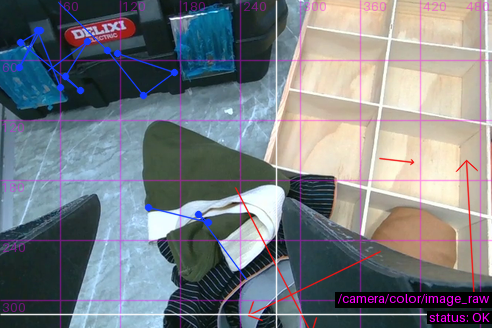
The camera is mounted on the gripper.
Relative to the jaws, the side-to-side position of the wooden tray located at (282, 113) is 10 centimetres right.
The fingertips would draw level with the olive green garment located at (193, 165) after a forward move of 16 centimetres.
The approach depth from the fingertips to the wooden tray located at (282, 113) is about 22 centimetres.
